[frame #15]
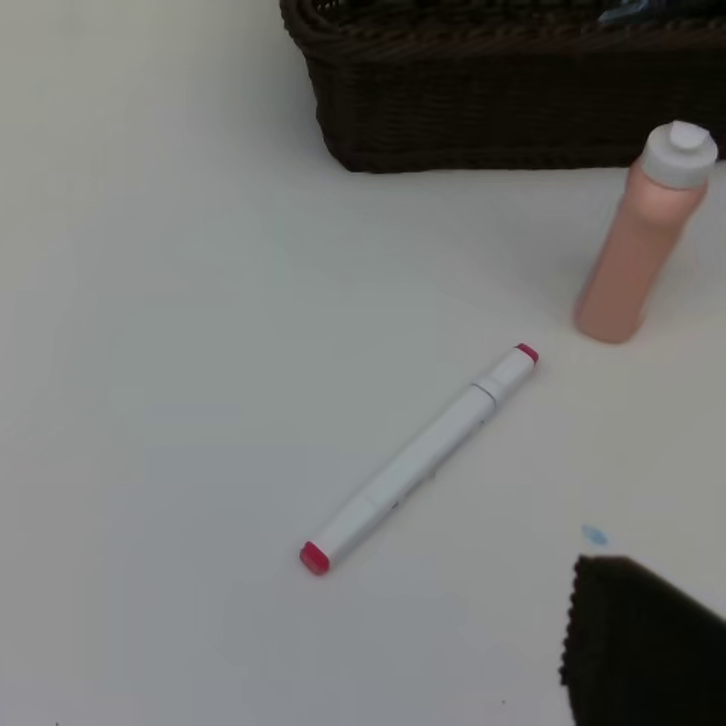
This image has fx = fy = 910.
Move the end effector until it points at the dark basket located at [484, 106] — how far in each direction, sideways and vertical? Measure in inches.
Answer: 4.5 in right; 0.6 in up.
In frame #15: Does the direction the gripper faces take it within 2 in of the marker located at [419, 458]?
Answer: No.
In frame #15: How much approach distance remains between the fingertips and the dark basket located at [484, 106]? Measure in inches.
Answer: Approx. 14.5 in.
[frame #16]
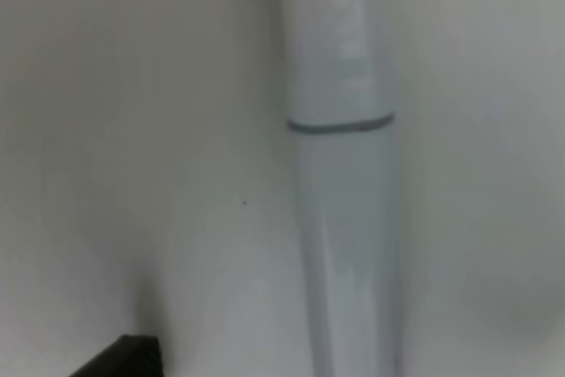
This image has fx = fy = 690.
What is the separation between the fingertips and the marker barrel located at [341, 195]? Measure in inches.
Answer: Approx. 1.3 in.
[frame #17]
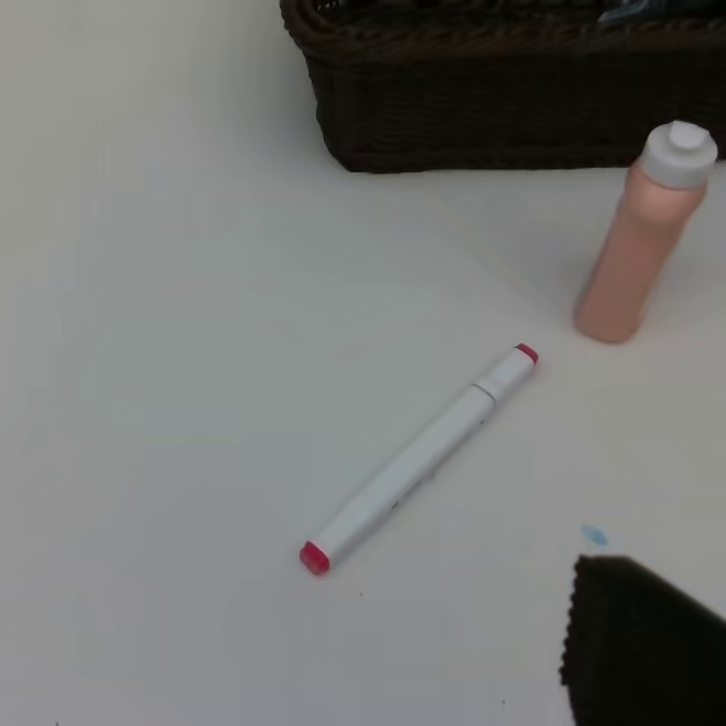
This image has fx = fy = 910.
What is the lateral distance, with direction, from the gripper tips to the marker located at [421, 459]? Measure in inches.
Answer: 2.7 in right.
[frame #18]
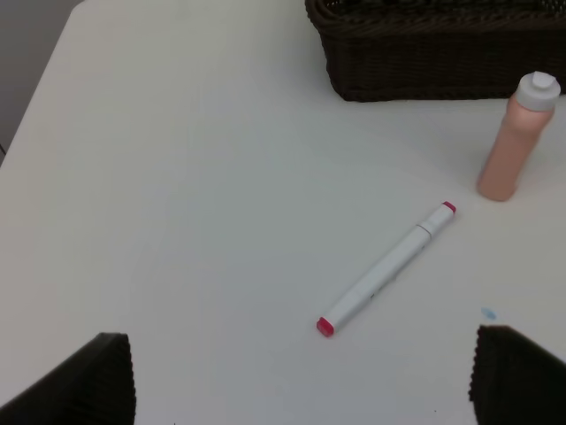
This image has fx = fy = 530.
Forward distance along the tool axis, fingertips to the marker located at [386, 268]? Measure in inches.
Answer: Approx. 9.3 in.
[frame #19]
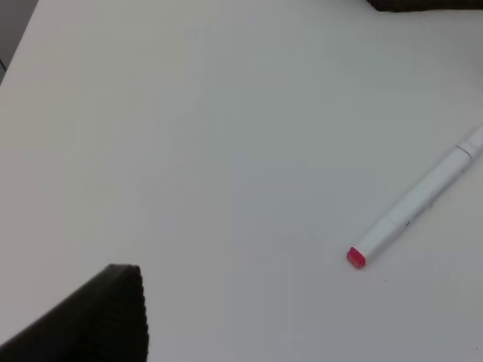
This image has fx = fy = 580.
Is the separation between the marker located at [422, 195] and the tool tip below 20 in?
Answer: Yes.
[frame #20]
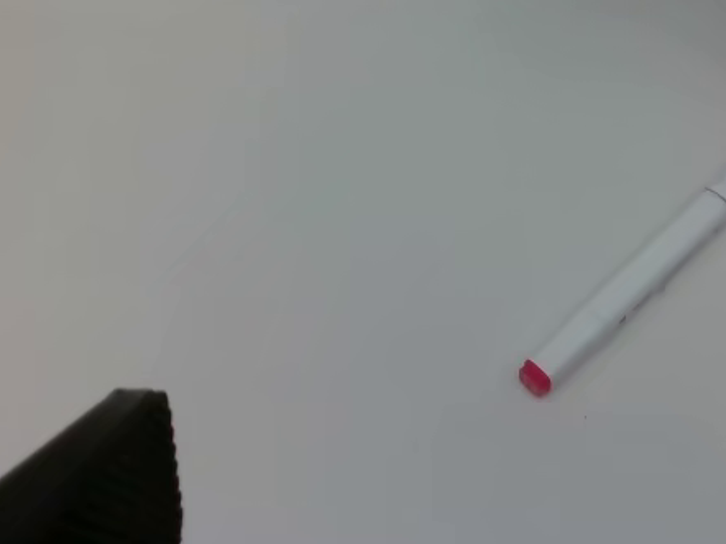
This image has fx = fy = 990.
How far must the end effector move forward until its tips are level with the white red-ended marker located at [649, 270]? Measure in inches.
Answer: Approx. 9.3 in.
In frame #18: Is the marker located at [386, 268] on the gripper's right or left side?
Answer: Right.
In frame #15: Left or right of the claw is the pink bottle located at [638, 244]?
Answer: Right.
